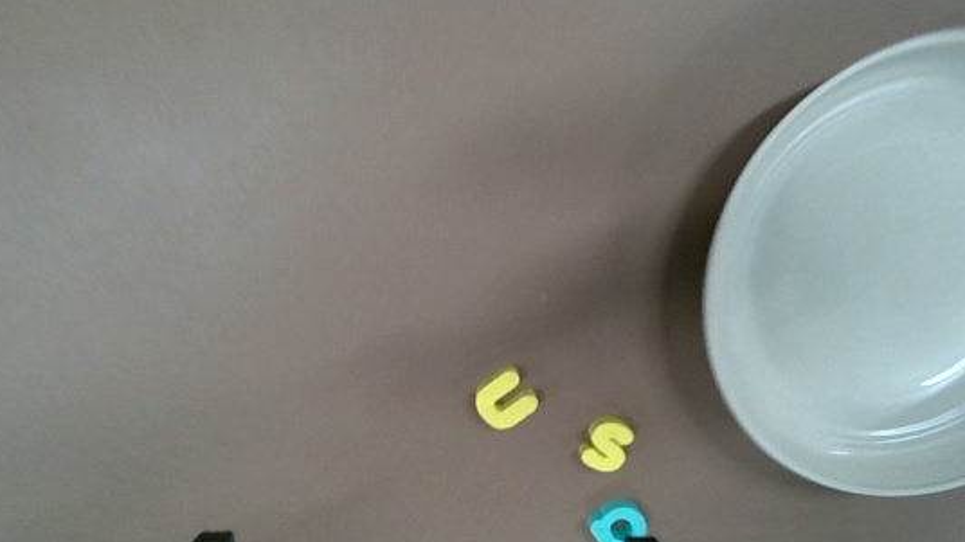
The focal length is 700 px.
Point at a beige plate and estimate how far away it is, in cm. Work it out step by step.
Location: (883, 263)
Edge pixels: (877, 53), (877, 496)
Size in the image = 496 − 53 = 443 px
True size ≈ 19.1 cm
Distance from the camera = focal length × true size / size in the image = 700 × 19.1 / 443 = 30.2 cm
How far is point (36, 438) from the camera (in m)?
0.309
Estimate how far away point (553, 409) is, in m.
0.319
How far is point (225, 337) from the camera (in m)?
0.302
